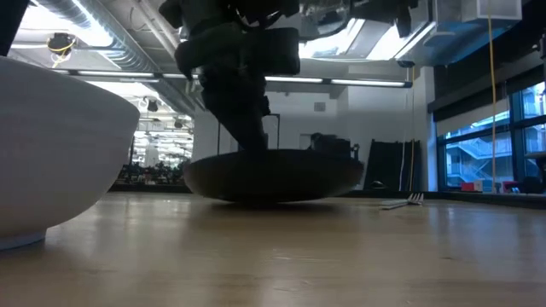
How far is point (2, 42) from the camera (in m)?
0.381
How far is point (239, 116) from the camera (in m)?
0.281
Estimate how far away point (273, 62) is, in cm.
29.8
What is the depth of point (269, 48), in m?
0.280
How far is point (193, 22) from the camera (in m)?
0.293
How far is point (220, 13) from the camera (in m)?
0.294
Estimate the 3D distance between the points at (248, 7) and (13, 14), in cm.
34.3
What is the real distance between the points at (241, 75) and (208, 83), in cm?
4.1
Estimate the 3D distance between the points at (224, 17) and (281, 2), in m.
0.065
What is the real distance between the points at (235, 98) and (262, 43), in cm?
6.4
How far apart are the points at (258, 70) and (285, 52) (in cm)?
4.4
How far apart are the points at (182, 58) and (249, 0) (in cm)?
13.2
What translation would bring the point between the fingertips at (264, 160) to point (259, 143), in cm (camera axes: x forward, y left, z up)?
-0.5, 0.4, 1.7
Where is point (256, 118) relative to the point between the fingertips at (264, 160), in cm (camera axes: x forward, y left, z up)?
-0.8, 0.7, 4.2
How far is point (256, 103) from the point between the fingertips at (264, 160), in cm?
5.8
